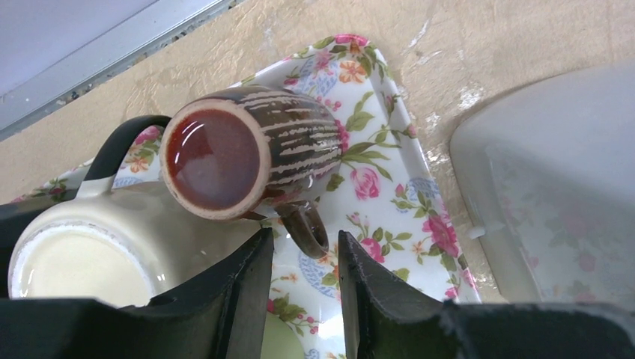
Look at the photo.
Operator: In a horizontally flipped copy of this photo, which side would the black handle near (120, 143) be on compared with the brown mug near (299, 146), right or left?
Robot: right
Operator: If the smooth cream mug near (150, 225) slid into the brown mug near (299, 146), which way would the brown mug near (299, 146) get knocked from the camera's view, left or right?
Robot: right
